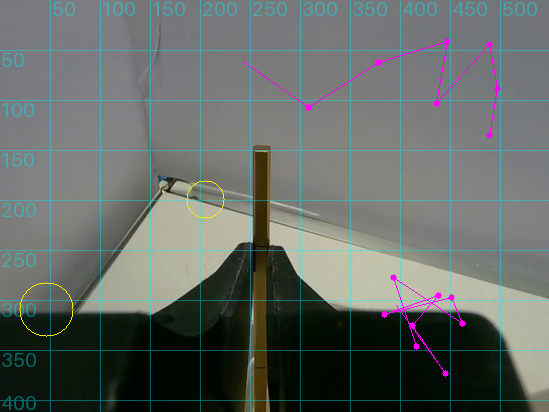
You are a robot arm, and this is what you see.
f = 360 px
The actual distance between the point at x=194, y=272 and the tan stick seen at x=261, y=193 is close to 253 mm.
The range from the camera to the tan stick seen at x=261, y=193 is 133 mm.
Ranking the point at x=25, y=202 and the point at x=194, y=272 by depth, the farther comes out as the point at x=194, y=272.
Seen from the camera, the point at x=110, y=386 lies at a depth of 30 mm.
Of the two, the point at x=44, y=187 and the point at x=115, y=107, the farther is the point at x=115, y=107.
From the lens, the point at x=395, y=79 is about 296 mm away.
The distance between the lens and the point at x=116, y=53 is 329 mm.
